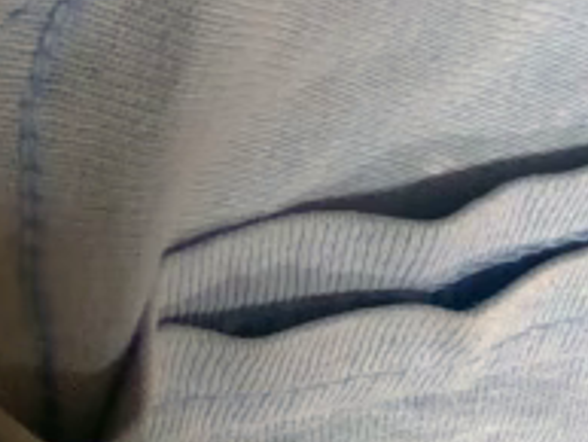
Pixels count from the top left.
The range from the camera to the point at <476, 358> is 4.3 in.
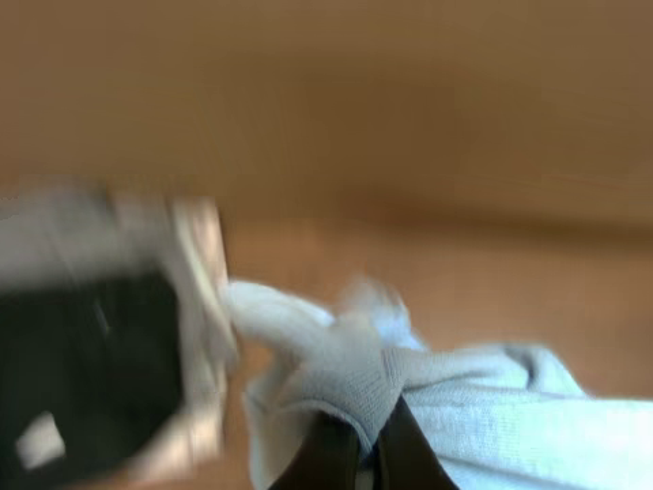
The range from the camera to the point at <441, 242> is 20.0 in.
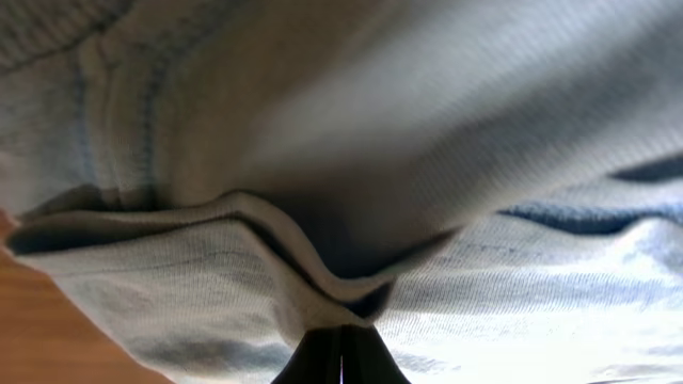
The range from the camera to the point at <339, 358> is 2.7 in.
